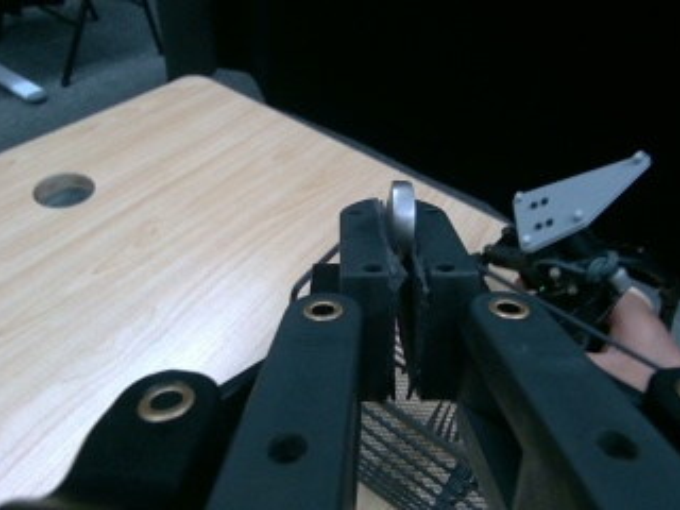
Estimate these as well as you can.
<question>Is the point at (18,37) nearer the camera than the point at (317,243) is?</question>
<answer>no</answer>
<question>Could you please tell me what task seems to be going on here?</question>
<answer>Gripping a shiny metallic object</answer>
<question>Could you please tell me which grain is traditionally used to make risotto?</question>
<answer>Short-grain rice, such as Arborio</answer>
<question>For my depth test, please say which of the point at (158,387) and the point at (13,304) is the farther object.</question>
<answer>the point at (13,304)</answer>
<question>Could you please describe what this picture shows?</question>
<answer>A black two-fingered gripper pinches a thin silver object above a dark mesh surface, with a pale wooden table on the left and part of a person's hand near some equipment on the right.</answer>
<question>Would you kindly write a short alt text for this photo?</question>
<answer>Black gripper jaws hold a silver item beside a light wood-grain tabletop.</answer>
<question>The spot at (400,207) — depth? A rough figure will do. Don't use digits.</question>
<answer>ten centimetres</answer>
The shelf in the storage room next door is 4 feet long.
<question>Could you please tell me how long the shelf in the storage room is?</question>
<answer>The shelf in the storage room is 4 feet long.</answer>
